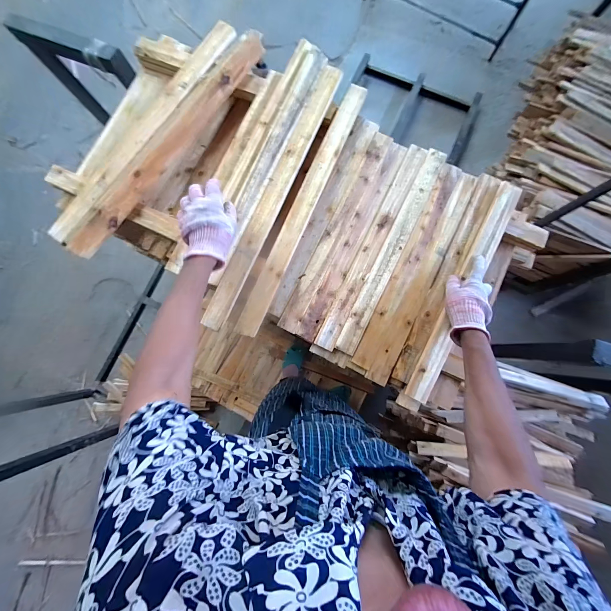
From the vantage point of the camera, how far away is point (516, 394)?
3.437ft

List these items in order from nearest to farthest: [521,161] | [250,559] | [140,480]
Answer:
[250,559]
[140,480]
[521,161]

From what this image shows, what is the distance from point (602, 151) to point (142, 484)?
2.46 meters

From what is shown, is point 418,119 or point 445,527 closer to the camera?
point 445,527

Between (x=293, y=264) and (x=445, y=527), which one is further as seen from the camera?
(x=293, y=264)

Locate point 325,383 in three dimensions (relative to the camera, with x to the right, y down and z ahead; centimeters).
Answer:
(10.5, 41.5, 140.7)

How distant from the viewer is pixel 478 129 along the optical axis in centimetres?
214.5

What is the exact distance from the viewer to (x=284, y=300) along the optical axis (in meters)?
0.56

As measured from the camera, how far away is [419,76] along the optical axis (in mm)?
2082

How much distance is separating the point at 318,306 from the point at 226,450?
0.33m

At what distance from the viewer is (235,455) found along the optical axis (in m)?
0.29

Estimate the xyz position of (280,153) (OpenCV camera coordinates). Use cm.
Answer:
(-5.3, -32.0, 55.8)

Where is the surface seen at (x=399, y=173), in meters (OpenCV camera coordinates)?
(0.210, -0.294, 0.592)

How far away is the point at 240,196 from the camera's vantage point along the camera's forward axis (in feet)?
1.77

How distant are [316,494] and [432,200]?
58.7 cm

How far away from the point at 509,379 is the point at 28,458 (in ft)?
6.77

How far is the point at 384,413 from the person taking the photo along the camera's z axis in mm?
1401

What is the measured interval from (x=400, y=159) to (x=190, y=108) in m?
0.47

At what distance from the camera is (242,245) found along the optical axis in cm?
54.2

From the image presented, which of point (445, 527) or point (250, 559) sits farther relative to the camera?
point (445, 527)

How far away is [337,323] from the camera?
553mm

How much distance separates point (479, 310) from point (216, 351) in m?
1.28

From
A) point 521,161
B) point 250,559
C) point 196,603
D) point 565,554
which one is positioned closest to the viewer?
point 196,603
